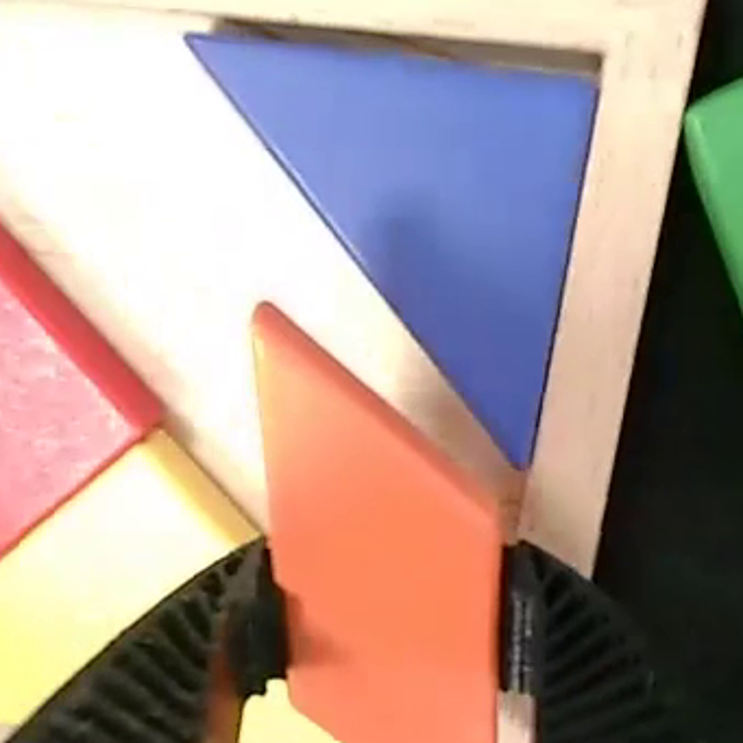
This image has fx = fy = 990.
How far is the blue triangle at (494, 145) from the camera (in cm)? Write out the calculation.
Real size: about 3.4 cm
Edges: (351, 256), (584, 76)
Size in the image = sqrt((584 - 351)^2 + (256 - 76)^2) = 294 px
Distance = focal length * real size / size in the image = 990 * 3.4 / 294 = 11.4 cm
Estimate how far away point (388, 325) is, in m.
0.129
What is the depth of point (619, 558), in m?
0.139
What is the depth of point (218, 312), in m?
0.131
